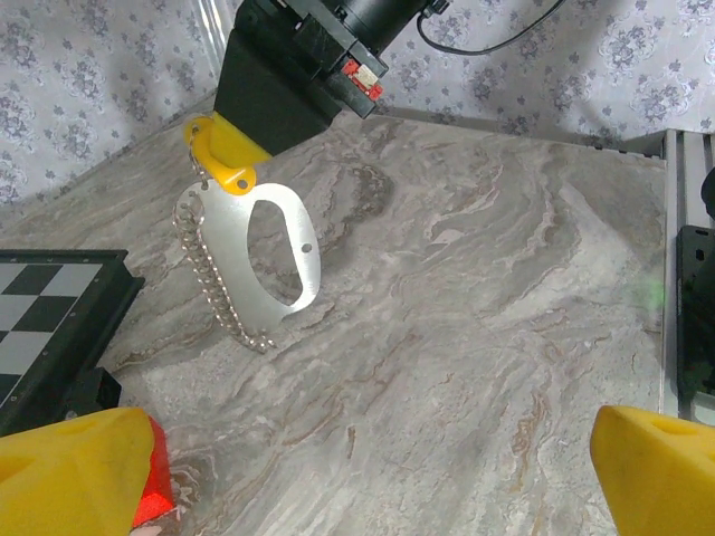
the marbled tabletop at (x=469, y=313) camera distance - 39.0 cm
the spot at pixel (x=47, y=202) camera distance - 59.9 cm
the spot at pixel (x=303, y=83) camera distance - 20.8 cm
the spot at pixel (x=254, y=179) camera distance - 25.5 cm
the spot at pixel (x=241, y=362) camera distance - 37.2 cm
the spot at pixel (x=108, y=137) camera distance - 66.0 cm
